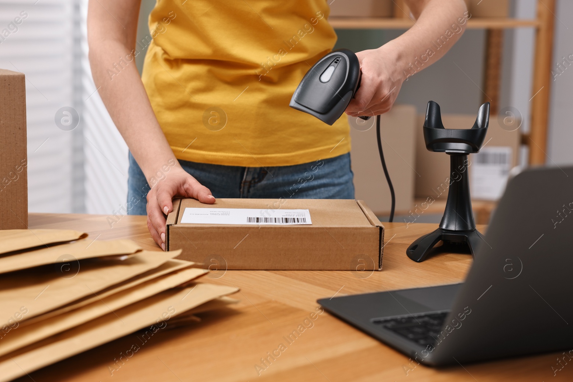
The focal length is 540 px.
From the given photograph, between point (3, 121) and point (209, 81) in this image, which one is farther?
point (209, 81)

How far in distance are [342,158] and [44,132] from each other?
1.40m

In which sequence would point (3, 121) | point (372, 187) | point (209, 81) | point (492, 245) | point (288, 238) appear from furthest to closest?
1. point (372, 187)
2. point (209, 81)
3. point (3, 121)
4. point (288, 238)
5. point (492, 245)

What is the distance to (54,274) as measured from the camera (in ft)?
1.59

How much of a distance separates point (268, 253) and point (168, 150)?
1.05 feet

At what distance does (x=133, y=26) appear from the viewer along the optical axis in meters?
1.04

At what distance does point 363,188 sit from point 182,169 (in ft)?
4.04

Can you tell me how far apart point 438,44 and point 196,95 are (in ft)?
1.44

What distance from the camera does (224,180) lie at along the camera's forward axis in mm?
988

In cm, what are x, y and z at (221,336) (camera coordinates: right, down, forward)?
(-6, 13, 47)

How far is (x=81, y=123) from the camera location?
7.51ft

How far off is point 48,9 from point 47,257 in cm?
186

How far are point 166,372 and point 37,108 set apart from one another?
1849mm

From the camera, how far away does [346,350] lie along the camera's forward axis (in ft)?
1.48

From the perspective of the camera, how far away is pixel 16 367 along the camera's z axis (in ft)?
1.22

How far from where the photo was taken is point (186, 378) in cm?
40

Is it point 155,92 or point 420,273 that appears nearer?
point 420,273

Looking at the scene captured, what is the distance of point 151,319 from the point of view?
45cm

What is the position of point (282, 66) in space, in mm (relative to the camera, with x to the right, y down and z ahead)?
(-7, -224, 975)

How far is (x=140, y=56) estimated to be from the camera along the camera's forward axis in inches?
92.0

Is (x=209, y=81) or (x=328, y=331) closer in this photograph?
(x=328, y=331)

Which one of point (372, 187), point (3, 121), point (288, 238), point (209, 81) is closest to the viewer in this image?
point (288, 238)

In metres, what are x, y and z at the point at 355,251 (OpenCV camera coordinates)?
(0.09, 0.08, 0.68)
